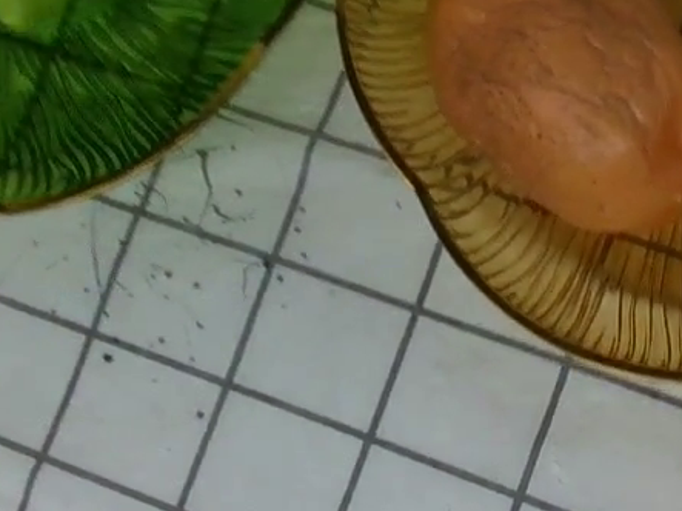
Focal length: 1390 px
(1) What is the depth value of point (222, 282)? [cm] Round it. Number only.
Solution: 44
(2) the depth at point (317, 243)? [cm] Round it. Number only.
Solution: 43
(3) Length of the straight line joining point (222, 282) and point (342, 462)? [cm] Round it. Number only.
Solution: 7
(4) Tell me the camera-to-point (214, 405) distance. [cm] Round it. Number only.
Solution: 43
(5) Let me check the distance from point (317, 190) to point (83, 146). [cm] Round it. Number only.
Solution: 8
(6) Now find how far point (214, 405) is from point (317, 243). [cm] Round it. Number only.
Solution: 6
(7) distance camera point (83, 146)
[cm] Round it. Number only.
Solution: 45
